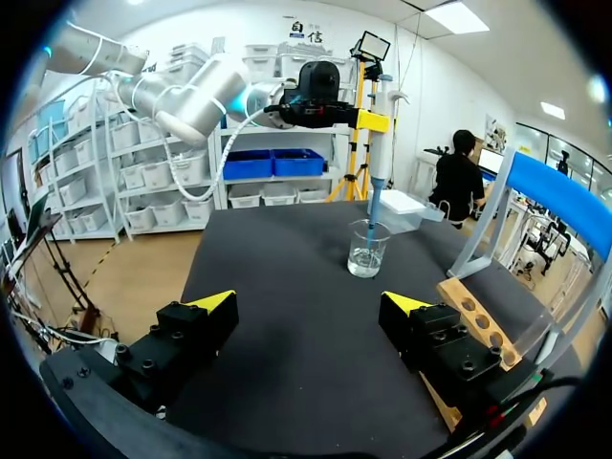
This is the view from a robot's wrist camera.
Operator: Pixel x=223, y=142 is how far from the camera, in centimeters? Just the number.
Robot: 178.8
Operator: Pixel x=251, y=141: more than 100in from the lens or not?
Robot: no
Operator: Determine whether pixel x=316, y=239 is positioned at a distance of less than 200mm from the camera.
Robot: no
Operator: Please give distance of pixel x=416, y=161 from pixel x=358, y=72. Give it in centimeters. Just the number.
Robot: 140.3
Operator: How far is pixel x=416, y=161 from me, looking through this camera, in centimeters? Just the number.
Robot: 221.3
